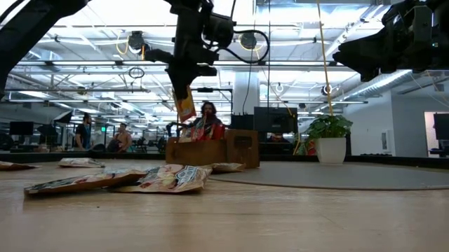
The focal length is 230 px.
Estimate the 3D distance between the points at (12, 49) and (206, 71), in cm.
37.5
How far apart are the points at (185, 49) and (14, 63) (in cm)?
31.5
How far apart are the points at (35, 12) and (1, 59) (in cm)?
10.3
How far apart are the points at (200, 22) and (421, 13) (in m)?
0.400
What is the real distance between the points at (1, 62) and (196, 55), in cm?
33.7
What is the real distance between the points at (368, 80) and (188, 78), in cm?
38.0
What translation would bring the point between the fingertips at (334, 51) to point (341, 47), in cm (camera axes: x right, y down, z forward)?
0.0, 0.1, -2.1
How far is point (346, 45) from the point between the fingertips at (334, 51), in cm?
2.6
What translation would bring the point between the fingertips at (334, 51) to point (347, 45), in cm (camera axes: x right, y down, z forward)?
0.9, -0.2, -2.6
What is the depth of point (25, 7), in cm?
40.8
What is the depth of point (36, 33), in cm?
42.5
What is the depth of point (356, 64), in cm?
41.8
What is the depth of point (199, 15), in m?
0.523
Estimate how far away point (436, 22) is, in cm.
38.0
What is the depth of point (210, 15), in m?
0.535
